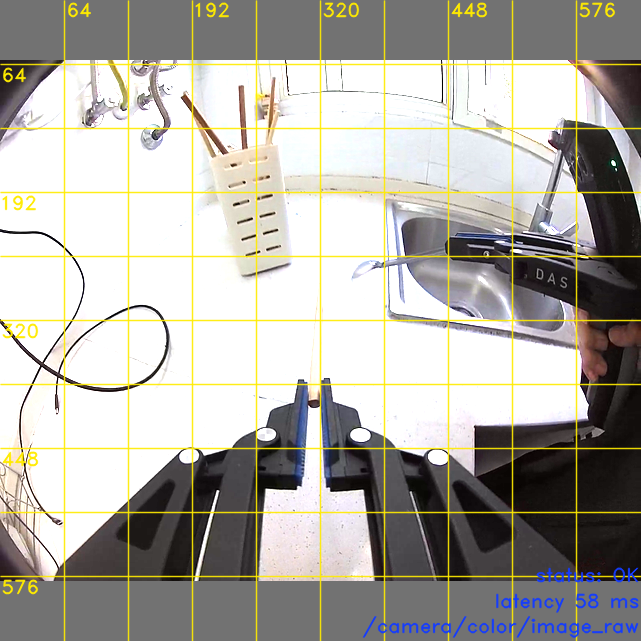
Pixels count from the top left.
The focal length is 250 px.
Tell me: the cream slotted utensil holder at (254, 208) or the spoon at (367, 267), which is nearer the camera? The cream slotted utensil holder is nearer the lens.
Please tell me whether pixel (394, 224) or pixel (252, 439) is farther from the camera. Pixel (394, 224) is further.
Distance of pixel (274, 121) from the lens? Its depth is about 216 mm.
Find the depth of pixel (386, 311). Maybe 274 mm.
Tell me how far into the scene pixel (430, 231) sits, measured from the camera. It's about 492 mm away.
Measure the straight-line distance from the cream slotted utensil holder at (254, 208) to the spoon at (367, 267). The distance is about 168 mm.
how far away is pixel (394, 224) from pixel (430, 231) It comes to 139 mm.
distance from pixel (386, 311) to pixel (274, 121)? About 271 mm, straight-line.
